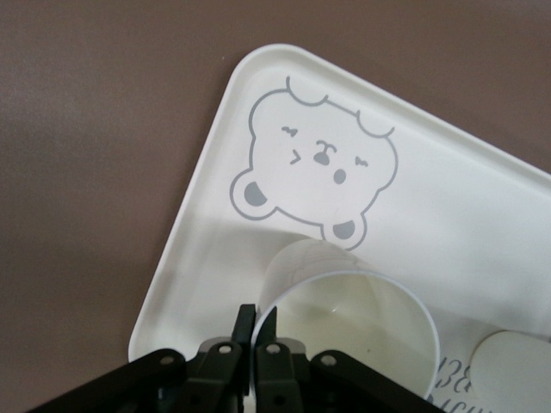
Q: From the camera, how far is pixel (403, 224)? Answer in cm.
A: 22.4 centimeters, roughly.
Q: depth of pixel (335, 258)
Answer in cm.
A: Looks like 16.5 centimeters.
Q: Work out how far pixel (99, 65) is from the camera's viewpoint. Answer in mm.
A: Its depth is about 186 millimeters.
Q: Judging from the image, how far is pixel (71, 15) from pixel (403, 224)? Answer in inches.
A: ~9.2 inches
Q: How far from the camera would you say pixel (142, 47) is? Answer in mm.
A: It's about 190 millimeters away.
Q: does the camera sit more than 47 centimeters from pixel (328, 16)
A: no
